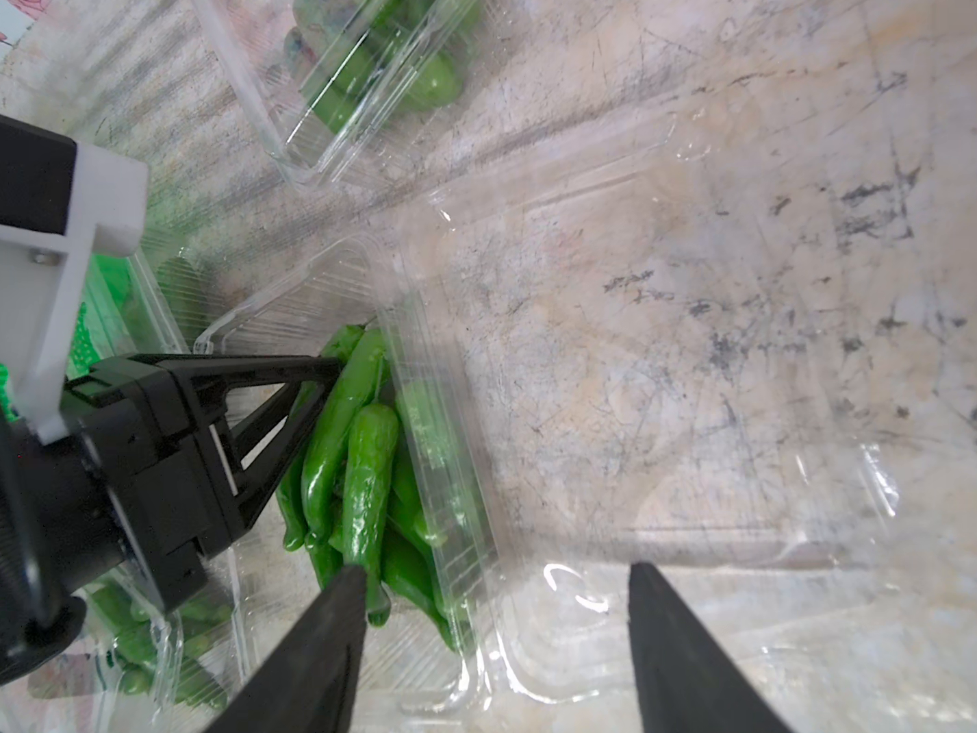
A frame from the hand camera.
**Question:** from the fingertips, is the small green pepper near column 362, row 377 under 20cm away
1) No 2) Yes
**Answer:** 2)

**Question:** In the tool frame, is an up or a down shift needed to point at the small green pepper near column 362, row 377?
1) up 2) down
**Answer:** 2)

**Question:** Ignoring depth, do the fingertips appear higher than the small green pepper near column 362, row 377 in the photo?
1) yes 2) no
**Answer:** 2)

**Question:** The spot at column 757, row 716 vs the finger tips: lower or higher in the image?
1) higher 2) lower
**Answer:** 2)

